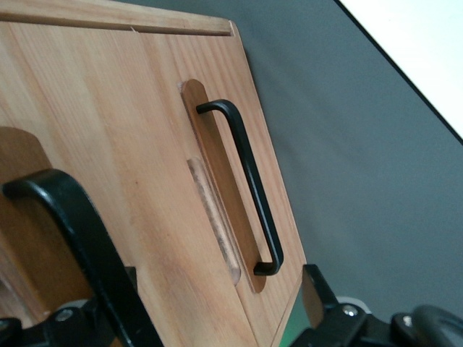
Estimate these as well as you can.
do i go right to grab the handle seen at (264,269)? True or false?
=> true
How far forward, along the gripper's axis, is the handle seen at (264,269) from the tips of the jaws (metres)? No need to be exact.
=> 0.11 metres
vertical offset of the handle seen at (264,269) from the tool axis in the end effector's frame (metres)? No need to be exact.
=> 0.05 metres down
